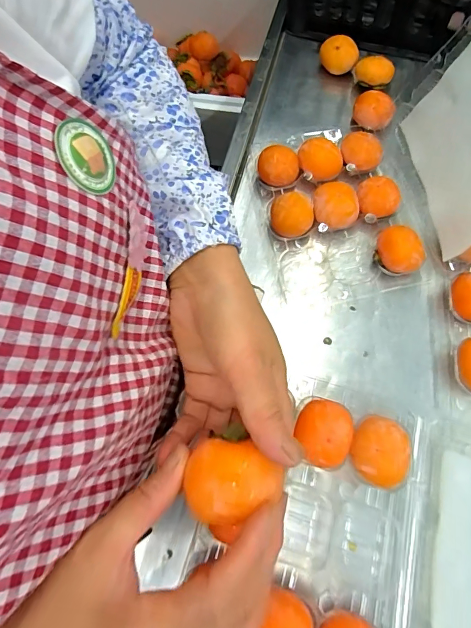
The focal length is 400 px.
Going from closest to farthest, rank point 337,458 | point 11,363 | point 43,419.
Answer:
point 11,363, point 43,419, point 337,458

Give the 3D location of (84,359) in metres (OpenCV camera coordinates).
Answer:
(-0.066, 0.014, 0.207)

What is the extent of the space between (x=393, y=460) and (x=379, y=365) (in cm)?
9.4

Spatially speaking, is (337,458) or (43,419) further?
(337,458)

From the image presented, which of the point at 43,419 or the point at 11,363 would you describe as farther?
the point at 43,419

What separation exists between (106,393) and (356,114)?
0.442 m

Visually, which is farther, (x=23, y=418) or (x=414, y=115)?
(x=414, y=115)

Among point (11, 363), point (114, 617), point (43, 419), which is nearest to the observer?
point (11, 363)

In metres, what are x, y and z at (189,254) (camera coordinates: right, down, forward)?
(-0.028, -0.044, 0.266)

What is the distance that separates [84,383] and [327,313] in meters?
0.288

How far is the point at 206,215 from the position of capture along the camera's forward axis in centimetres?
26.3

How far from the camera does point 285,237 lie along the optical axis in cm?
44.5

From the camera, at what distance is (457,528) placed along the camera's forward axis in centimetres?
39.1

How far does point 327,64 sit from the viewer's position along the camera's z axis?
500mm

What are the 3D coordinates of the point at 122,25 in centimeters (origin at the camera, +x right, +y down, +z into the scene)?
(-8.7, -21.8, 26.3)

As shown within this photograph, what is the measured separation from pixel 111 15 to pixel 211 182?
0.447ft

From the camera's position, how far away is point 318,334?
1.457ft

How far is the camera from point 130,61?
270 mm

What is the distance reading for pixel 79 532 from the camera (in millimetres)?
264

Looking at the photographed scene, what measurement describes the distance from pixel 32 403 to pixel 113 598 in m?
0.113

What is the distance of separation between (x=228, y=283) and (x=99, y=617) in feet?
0.536

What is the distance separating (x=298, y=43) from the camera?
0.539 m

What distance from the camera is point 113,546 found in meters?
0.260
